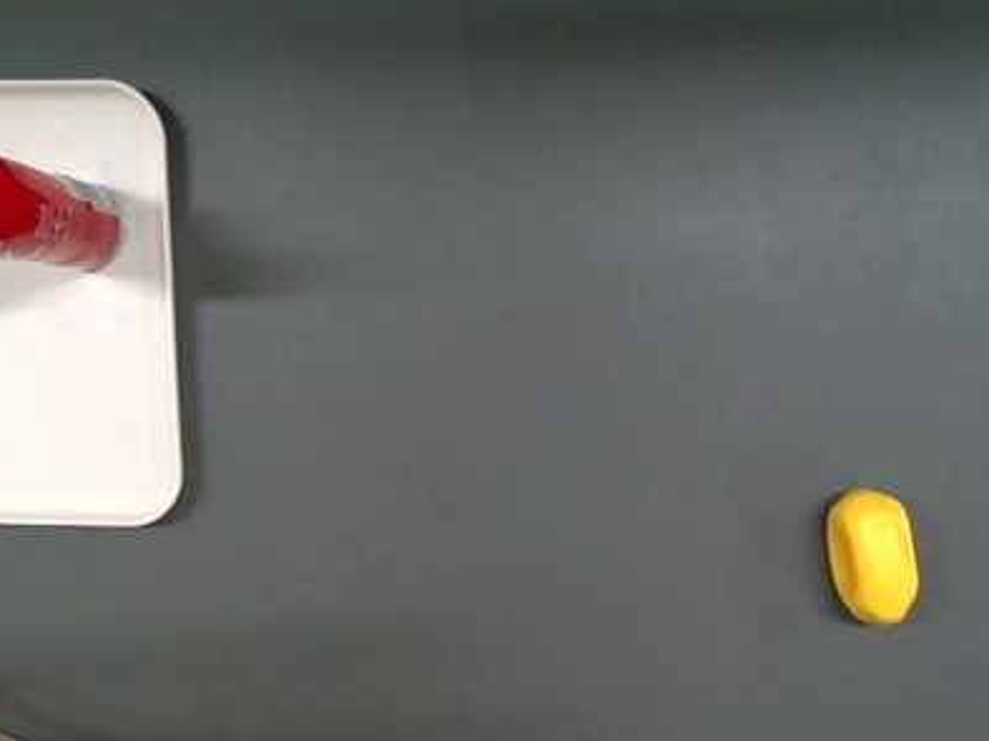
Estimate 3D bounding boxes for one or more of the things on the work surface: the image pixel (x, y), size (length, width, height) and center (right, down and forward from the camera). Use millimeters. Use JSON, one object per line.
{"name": "yellow oval object", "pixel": [872, 551], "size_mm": [80, 45, 47], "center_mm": [222, 109, 556]}

